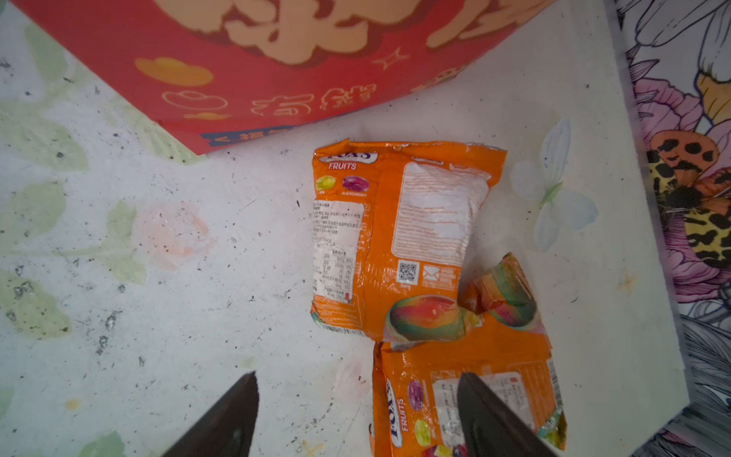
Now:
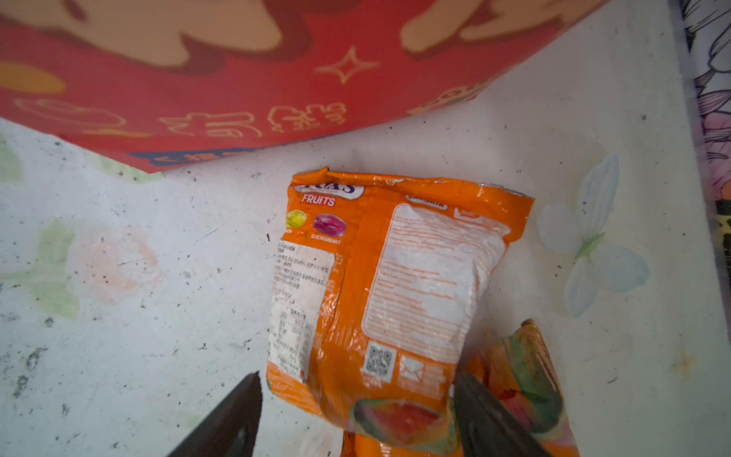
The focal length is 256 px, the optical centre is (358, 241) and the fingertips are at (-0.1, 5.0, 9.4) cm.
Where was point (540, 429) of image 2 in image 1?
[521, 323]
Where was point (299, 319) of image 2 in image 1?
[340, 256]
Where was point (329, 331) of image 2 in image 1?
[366, 259]
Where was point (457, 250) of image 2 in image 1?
[455, 190]
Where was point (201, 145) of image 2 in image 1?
[261, 124]
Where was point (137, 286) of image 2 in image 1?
[193, 252]
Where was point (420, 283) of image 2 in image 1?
[430, 217]
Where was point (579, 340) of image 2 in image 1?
[548, 269]
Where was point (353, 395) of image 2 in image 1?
[389, 301]
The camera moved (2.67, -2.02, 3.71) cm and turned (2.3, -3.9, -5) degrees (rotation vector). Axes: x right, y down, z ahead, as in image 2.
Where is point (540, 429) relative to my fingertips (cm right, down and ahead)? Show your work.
Same point in image 1: (521, 323)
Lens distortion: small
With the camera's turn undone = (521, 323) rotated by (-2.3, 3.9, 5) degrees = (541, 354)
Parallax in y = 354 - 429 = -75 px
Pixels from centre = 354 - 241 = 113 px
Depth = (focal length · move down - pixels from centre · move ahead) / parallax = (256 · (-2.02) - 113 · 3.71) / (-75) = (-517.12 - 419.23) / (-75) = -936.35 / (-75) = 12.5 cm
Right of the camera ≈ 8.9 cm
Down from the camera ≈ 8.5 cm
From the fingertips = (right, down, depth) - fingertips = (8.9, 8.5, 12.5) - (-0.1, 5.0, 9.4) = (9.0, 3.5, 3.1) cm
Between the fingers? no
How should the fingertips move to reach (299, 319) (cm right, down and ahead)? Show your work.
Same point in image 1: (340, 256)
Lens distortion: small
With the camera's turn undone = (340, 256) rotated by (-2.3, 3.9, 5) degrees = (356, 265)
Parallax in x = 356 - 299 = 57 px
Pixels from centre = 356 - 358 = -2 px
Depth = (focal length · move right - pixels from centre · move ahead) / parallax = (256 · 2.67 - (-2) · 3.71) / 57 = (683.52 - (-7.42)) / 57 = 690.94 / 57 = 12.1 cm
Right of the camera ≈ -2.8 cm
Down from the camera ≈ 3.4 cm
From the fingertips = (right, down, depth) - fingertips = (-2.8, 3.4, 12.1) - (-0.1, 5.0, 9.4) = (-2.7, -1.6, 2.7) cm
Between the fingers? no
